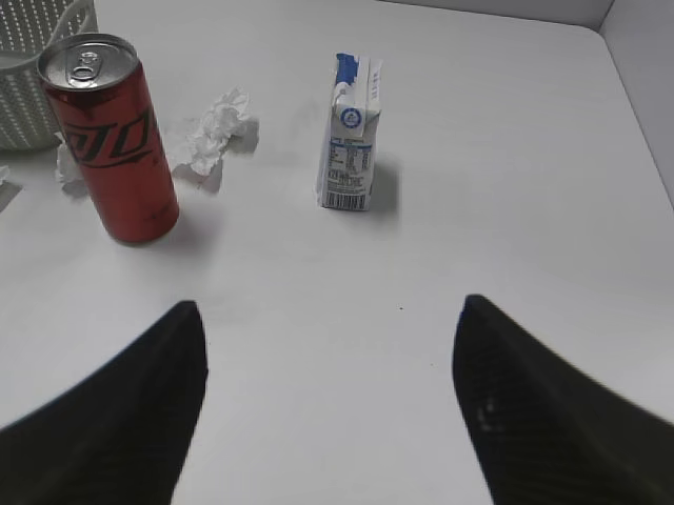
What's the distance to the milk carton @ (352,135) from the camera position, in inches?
14.1 inches or so.

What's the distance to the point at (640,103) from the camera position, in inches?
20.7 inches or so.

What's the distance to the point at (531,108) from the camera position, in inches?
20.7 inches or so.

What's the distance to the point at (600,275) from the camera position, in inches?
15.8 inches or so.

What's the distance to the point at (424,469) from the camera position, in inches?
11.9 inches or so.

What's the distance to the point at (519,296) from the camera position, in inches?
15.1 inches or so.

